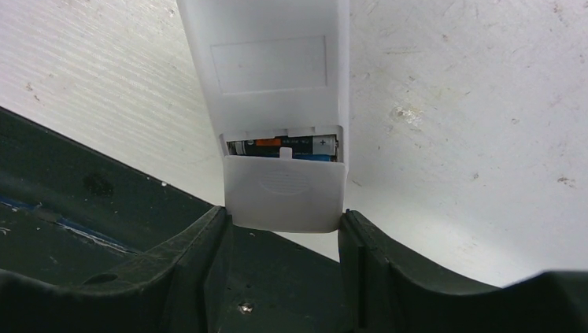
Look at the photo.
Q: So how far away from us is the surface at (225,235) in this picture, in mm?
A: 139
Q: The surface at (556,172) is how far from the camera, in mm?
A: 166
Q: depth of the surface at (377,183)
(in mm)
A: 172
